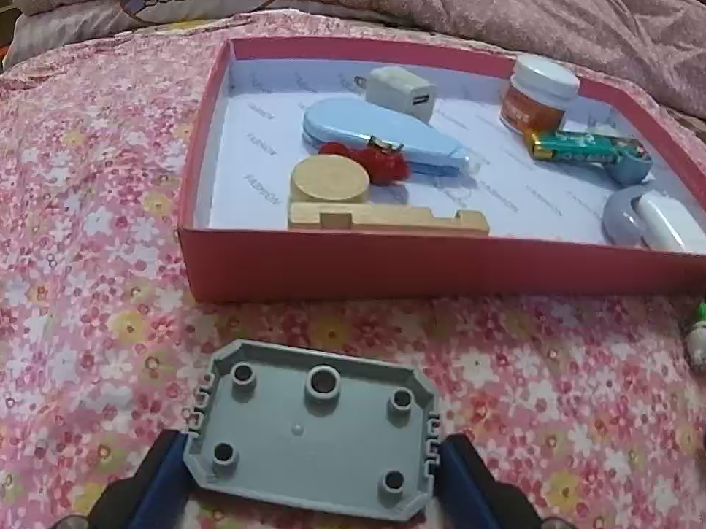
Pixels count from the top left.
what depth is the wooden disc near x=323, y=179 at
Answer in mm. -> 167 mm
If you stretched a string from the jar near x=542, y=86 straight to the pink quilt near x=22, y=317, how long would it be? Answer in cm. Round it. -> 27 cm
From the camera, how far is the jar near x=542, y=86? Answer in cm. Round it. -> 20 cm
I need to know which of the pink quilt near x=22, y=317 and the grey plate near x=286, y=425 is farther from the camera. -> The pink quilt
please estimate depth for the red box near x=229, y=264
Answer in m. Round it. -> 0.13 m
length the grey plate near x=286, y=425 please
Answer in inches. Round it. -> 3 in
